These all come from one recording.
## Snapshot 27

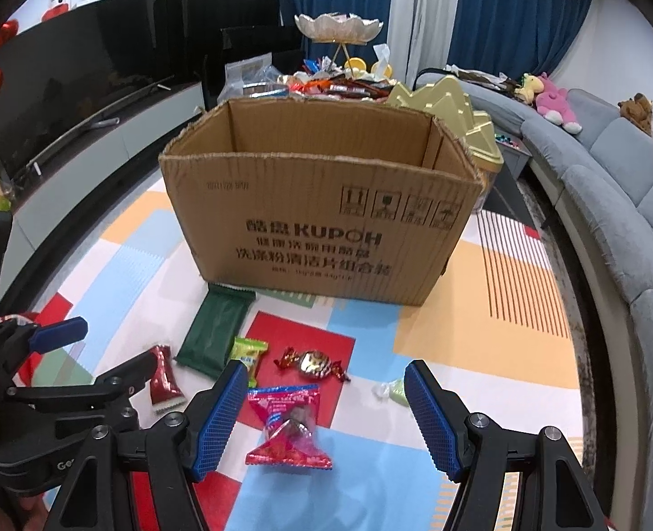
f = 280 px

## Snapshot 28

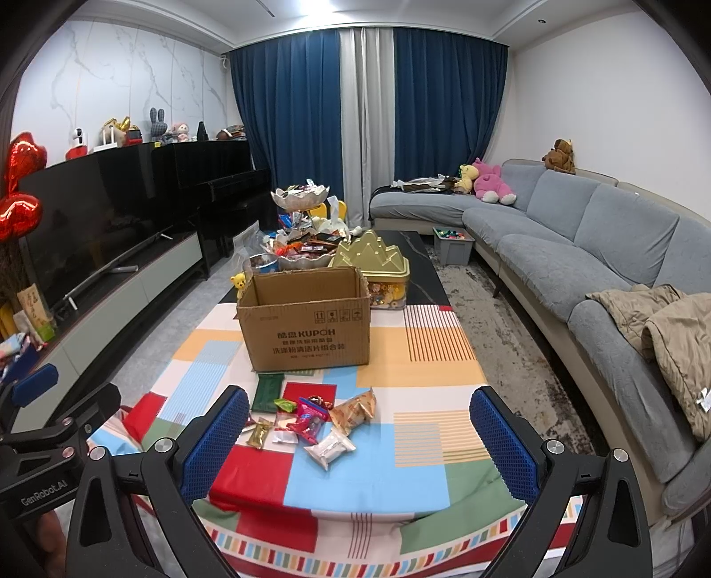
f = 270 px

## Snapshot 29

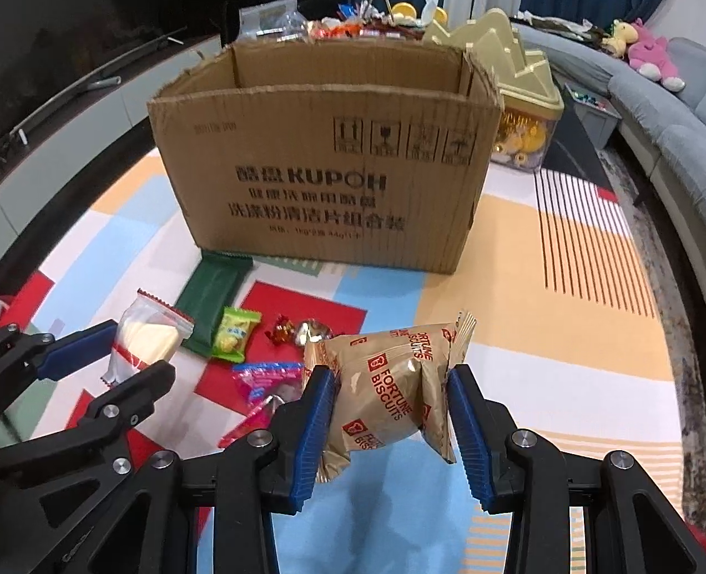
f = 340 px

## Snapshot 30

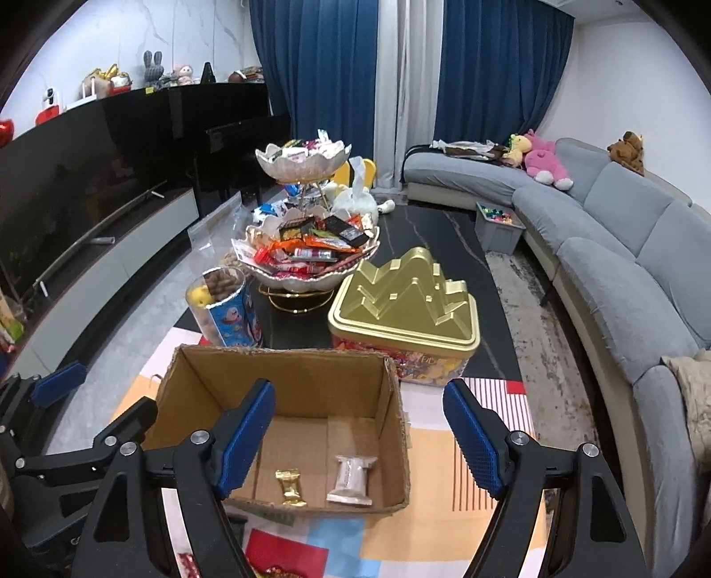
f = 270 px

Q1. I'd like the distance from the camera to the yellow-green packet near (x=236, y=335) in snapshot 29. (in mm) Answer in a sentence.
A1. Measured from the camera, the yellow-green packet near (x=236, y=335) in snapshot 29 is 227 mm away.

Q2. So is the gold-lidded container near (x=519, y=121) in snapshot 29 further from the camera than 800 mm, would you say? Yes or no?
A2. no

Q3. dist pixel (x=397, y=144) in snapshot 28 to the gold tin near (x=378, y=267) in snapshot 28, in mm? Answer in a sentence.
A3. distance from pixel (x=397, y=144) in snapshot 28 to the gold tin near (x=378, y=267) in snapshot 28 is roughly 2442 mm

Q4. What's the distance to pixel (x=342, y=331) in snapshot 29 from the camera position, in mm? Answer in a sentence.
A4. The distance from the camera to pixel (x=342, y=331) in snapshot 29 is 241 mm.

